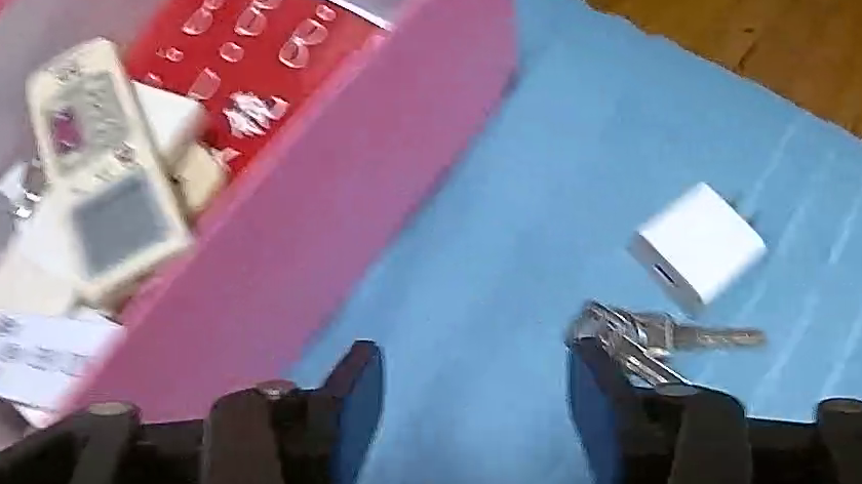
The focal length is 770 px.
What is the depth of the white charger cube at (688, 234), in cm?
33.1
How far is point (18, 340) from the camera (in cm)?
27.4
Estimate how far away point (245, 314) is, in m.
0.268
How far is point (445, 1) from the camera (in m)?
0.288
